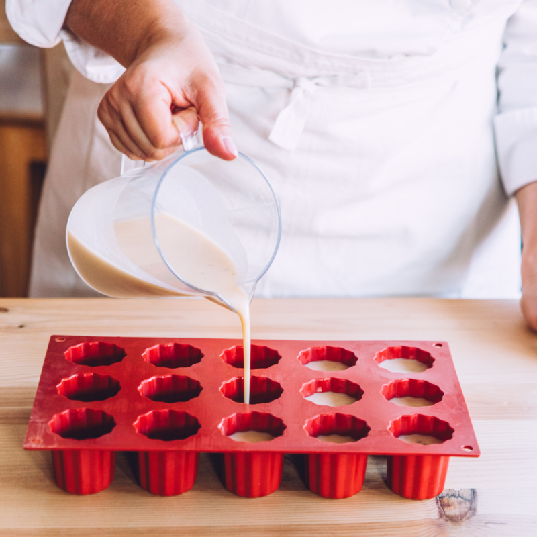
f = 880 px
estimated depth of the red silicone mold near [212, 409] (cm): 60.5
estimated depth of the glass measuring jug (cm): 58.2
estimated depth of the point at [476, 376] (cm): 70.8
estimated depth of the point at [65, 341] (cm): 66.5
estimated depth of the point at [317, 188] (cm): 86.9
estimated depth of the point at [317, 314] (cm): 79.1
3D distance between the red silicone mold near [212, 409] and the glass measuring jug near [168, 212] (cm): 13.8
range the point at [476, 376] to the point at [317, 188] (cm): 26.0
